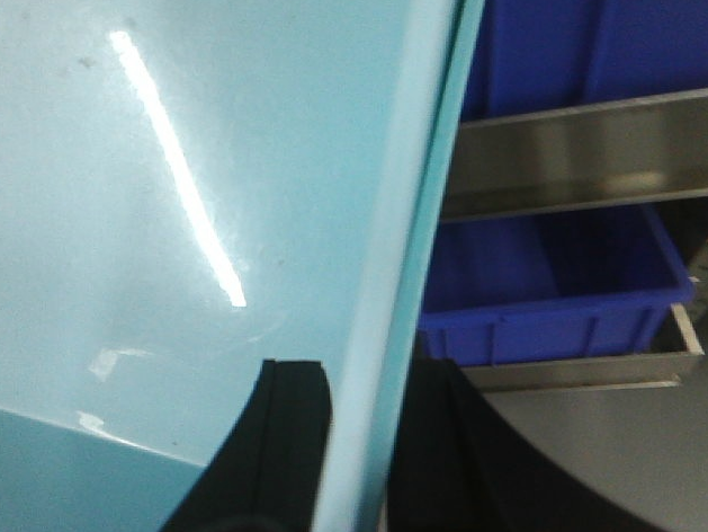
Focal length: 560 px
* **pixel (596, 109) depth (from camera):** 377 millimeters
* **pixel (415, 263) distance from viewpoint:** 121 millimeters
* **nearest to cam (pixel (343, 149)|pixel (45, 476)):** pixel (343, 149)
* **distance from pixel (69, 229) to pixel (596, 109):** 333 millimeters
